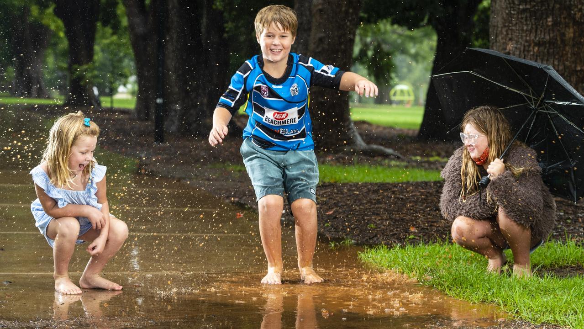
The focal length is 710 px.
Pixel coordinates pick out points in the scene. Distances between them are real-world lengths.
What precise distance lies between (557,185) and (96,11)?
31.2 m

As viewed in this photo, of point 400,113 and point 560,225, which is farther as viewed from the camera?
point 400,113

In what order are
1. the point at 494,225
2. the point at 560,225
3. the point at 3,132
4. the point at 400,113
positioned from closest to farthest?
the point at 494,225, the point at 560,225, the point at 3,132, the point at 400,113

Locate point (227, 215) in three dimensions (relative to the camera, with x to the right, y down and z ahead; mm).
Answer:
(-718, 564, 7824)

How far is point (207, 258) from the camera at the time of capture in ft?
18.6

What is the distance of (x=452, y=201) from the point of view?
518 cm

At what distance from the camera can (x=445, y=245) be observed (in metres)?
6.04

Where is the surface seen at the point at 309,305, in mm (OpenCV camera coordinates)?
(105, 850, 4262)

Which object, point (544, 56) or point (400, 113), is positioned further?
point (400, 113)

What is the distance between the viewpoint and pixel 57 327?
3.63 m

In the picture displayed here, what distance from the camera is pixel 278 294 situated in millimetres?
4520

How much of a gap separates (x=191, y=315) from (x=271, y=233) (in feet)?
3.79

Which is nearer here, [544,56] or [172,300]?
[172,300]

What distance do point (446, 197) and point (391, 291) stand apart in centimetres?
95

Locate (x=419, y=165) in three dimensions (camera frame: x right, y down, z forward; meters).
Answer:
(2.51, 0.01, 13.88)

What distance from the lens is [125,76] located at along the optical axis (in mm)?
28953

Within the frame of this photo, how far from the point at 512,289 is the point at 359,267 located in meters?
1.36

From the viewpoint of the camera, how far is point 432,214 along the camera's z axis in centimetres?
759

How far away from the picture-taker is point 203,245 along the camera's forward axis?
621cm

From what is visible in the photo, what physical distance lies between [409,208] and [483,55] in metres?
2.91

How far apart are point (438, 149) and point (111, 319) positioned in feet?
48.6

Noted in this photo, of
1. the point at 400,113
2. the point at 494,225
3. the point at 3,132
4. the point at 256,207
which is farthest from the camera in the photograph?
the point at 400,113

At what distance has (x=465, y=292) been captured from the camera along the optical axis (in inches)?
180
